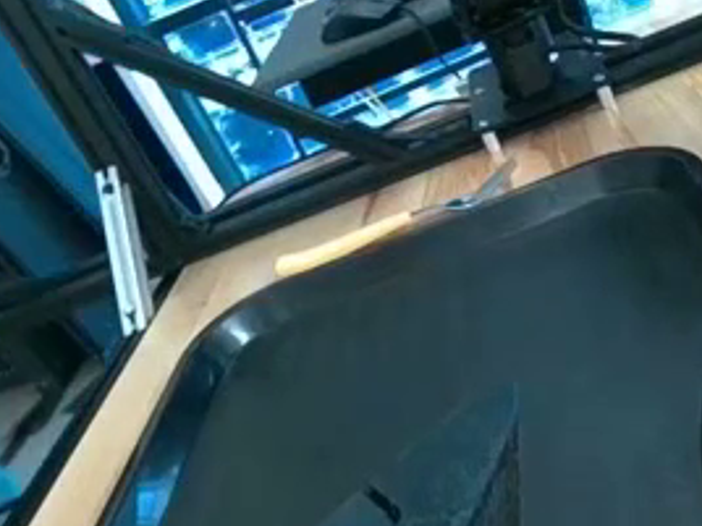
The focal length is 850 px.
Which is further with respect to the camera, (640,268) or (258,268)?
(258,268)

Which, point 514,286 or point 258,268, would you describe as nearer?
point 514,286

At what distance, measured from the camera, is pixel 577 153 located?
646 mm

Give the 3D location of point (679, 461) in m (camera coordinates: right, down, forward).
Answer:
(0.130, 0.080, 0.320)

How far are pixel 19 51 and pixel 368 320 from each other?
0.409 m

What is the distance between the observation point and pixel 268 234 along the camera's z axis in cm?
81.0

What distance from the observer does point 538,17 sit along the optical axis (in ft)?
2.307

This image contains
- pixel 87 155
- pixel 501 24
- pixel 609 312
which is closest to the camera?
pixel 609 312

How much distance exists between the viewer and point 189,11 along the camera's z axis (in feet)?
11.705

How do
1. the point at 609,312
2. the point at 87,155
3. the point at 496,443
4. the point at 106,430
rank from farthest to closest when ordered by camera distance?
the point at 87,155 > the point at 106,430 > the point at 609,312 > the point at 496,443

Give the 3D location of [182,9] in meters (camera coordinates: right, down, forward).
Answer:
(-0.636, -0.998, 3.570)

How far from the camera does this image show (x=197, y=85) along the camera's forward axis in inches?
30.34

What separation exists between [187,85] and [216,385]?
1.006 ft

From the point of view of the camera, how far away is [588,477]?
33.9 centimetres

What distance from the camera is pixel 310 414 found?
489 mm

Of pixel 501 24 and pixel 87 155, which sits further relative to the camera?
pixel 87 155

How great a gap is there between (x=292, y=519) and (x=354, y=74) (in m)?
0.793

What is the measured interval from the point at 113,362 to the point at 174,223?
166mm

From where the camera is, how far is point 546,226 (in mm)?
556

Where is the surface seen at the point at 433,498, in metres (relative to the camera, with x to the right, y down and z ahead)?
(0.007, 0.020, 0.072)

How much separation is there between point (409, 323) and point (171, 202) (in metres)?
0.376

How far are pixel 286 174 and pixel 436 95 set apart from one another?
19.0 cm

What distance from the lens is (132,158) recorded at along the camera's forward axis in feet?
2.671
